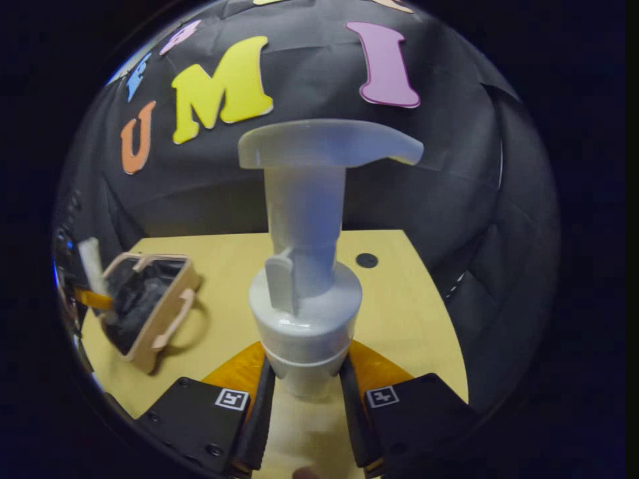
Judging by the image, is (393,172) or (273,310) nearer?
(273,310)

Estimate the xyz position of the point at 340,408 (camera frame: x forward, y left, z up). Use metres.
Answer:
(0.224, -0.038, -0.273)

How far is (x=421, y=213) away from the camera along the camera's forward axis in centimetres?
66.7

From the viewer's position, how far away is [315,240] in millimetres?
67

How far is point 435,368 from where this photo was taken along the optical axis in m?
0.266

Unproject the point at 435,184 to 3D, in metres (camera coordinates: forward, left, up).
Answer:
(0.606, -0.369, 0.204)

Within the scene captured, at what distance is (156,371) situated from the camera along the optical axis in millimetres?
246

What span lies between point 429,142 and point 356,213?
0.353 metres

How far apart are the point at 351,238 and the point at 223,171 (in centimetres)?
45.6

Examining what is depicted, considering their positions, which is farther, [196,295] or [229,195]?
[229,195]

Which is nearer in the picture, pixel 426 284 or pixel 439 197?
pixel 426 284

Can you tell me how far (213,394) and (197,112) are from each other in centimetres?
74.2

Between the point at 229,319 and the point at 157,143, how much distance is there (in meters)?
0.680

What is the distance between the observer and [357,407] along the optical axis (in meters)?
0.065

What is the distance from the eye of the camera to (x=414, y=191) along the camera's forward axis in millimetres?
625

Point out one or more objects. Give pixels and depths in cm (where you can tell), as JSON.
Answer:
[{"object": "white pump bottle", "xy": [307, 266], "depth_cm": 7.1}, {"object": "yellow table", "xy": [405, 313], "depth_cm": 38.2}, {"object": "suitcase", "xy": [168, 319], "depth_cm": 32.6}, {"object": "tube", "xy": [92, 268]}]

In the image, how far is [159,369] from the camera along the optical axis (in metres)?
0.252

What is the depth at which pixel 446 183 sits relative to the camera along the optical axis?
602 mm
